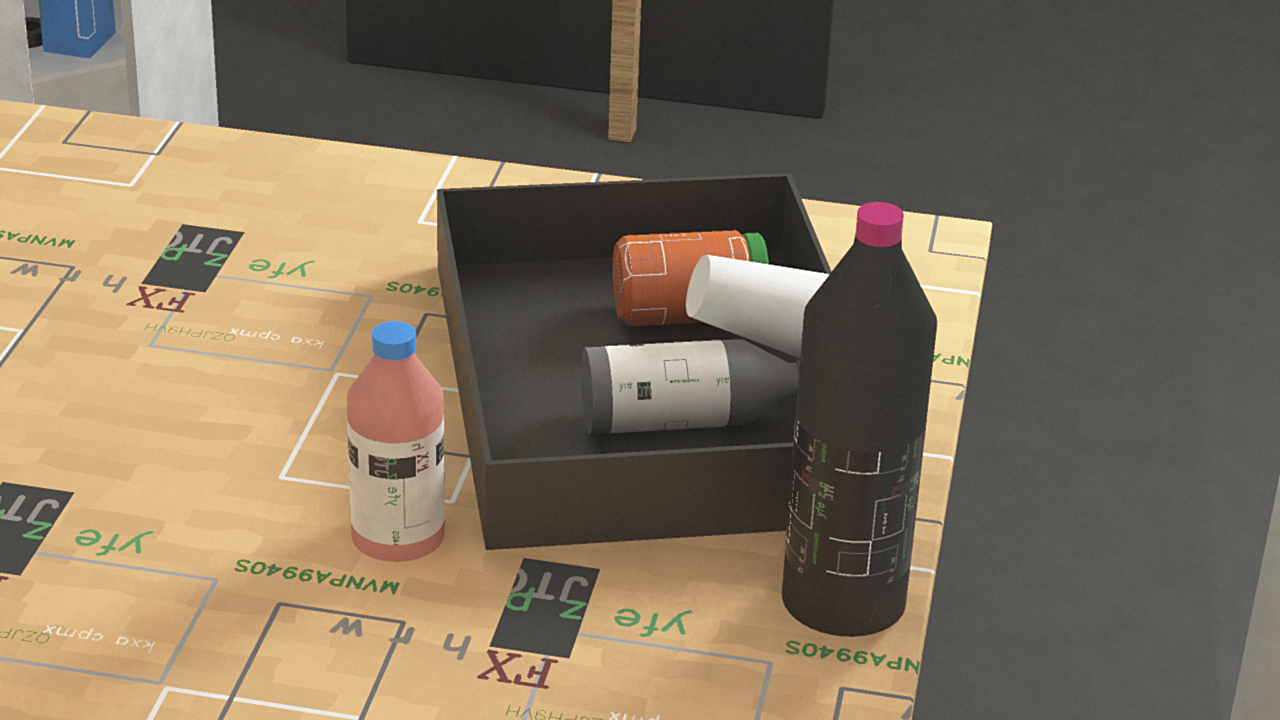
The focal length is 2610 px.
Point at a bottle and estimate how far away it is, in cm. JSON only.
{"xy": [681, 385], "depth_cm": 196.3}
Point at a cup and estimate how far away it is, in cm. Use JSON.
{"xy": [753, 300], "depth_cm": 198.0}
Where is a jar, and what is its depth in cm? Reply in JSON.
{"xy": [669, 271], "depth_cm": 208.5}
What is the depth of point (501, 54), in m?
3.939
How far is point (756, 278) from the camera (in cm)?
198.4
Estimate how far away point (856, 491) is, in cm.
173.6
